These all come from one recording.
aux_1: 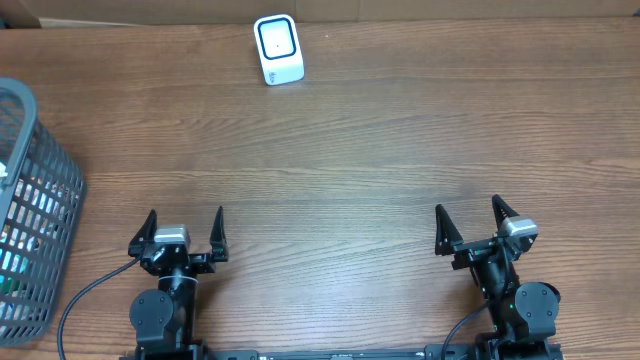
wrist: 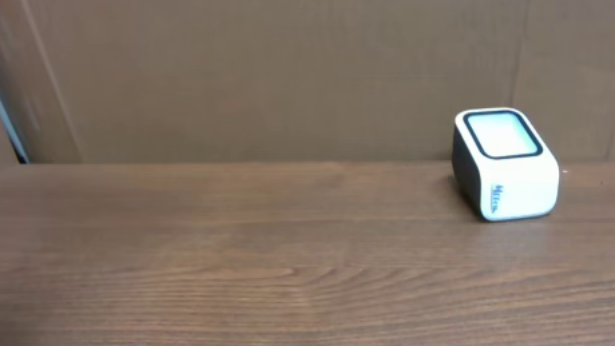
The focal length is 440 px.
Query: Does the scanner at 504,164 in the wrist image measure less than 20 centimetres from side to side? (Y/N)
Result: Y
